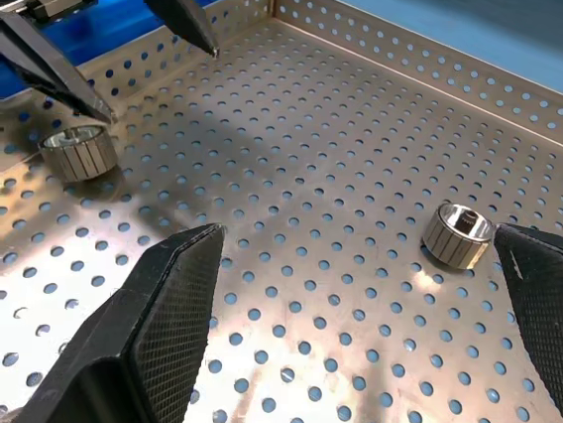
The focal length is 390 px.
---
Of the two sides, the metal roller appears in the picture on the right.
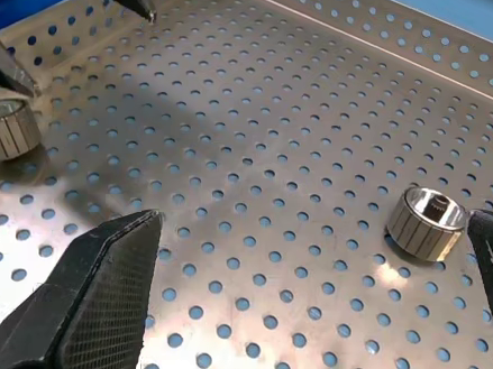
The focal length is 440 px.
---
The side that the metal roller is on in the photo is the right.
